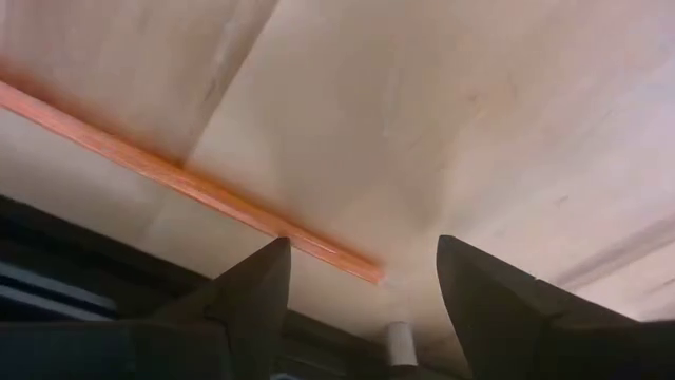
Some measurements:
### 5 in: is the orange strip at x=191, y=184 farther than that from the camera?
no

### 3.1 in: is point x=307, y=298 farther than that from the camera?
yes

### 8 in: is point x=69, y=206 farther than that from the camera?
no

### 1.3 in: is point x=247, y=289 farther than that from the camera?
yes

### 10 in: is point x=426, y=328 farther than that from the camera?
no

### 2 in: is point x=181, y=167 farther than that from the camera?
yes

